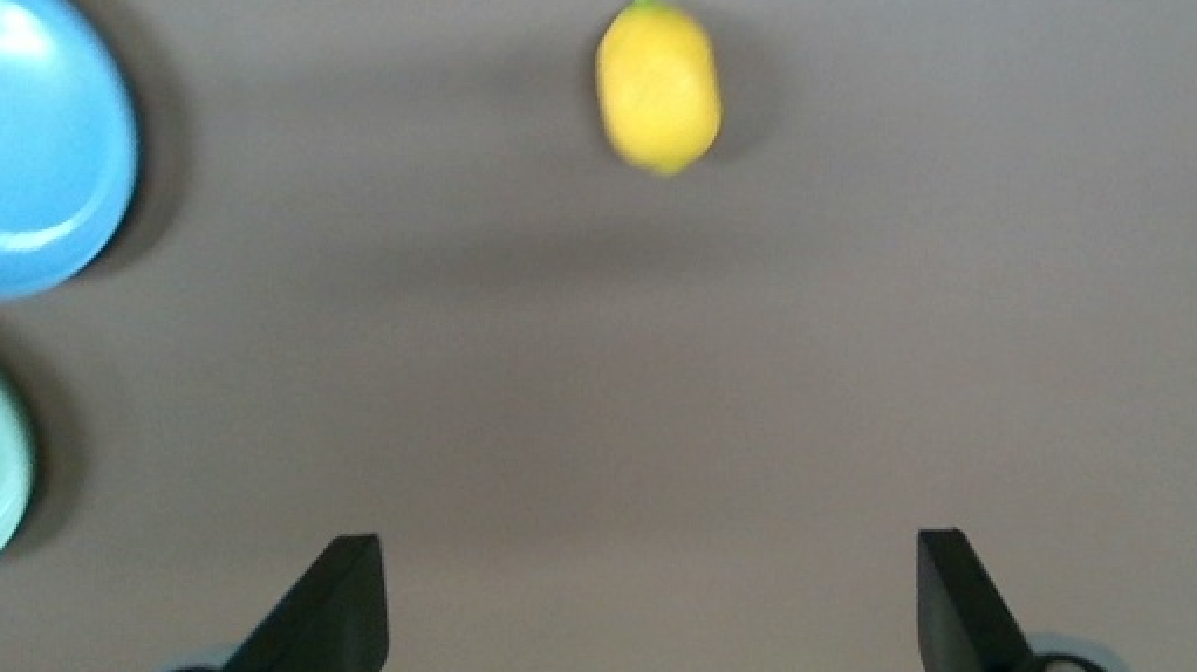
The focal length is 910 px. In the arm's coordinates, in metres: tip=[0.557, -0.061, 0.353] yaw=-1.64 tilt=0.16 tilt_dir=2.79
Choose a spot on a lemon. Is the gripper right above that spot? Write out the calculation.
Lemon: pixel (657, 76)
Where the gripper would land: (716, 147)
Error right in the picture ≈ -0.027 m
Error up in the picture ≈ 0.047 m
Picture right, in the arm's axes = (cos(yaw), sin(yaw)) = (cos(-1.64), sin(-1.64)) = (-0.069, -0.998)
Picture up, in the arm's axes = (-sin(yaw), cos(yaw)) = (0.998, -0.069)
Move = error right × picture right + error up × picture up = -0.027 × (-0.069, -0.998) + 0.047 × (0.998, -0.069) = (0.049, 0.024) m
Target = tip + move = (0.557, -0.061) + (0.049, 0.024) = (0.606, -0.037) m
Length of the move = √(0.049² + 0.024²) = 0.055 m
Lined up (within 0.02 m)? 0.055 ≥ 0.02, so no
